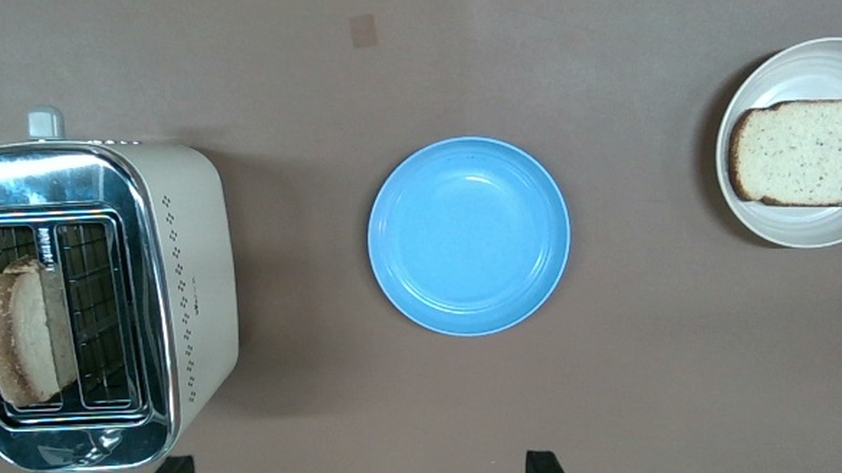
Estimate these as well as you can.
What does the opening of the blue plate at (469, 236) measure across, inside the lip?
18.5 cm.
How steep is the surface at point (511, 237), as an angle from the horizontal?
3°.
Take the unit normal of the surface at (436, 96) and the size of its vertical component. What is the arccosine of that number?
0°.
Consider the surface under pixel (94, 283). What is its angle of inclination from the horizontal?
64°.
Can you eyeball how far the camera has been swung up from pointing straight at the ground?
9°.
